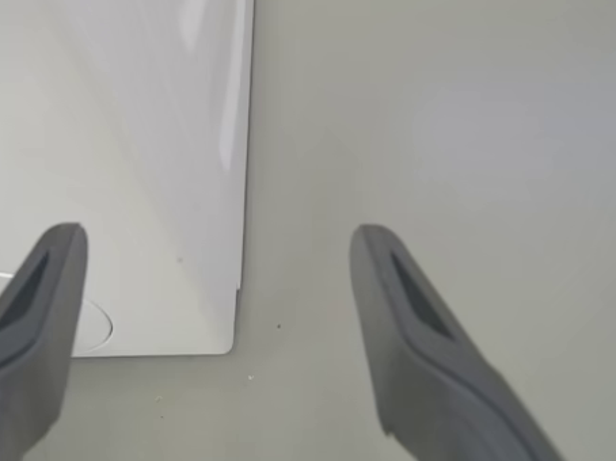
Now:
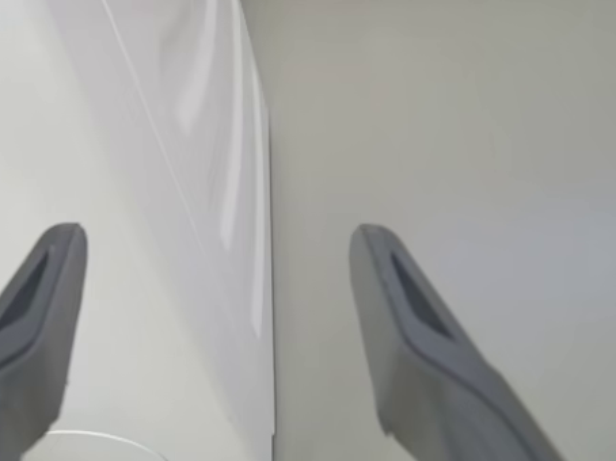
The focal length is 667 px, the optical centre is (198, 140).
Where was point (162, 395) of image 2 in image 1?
[89, 232]
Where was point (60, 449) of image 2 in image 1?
out of view
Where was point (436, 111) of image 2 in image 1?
out of view
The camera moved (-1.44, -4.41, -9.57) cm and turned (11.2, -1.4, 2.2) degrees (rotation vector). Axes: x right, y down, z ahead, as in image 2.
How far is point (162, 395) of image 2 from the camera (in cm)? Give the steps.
Same point in image 1: (89, 232)
Lens distortion: small
Without the rotation = (89, 232) rotated by (-11.2, 1.4, -2.2) degrees = (107, 374)
Shift in x = 107 - 162 = -55 px
Pixels from centre = 107 - 198 = -91 px
Depth = (focal length * move right - pixels from centre * move ahead) / shift = (667 * (-1.44) - (-91) * (-9.57)) / (-55) = (-960.48 - 870.87) / (-55) = -1831.35 / (-55) = 33.3 cm
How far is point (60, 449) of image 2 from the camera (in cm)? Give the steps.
Same point in image 1: out of view, so can't triangulate
Depth ~ 38.2 cm
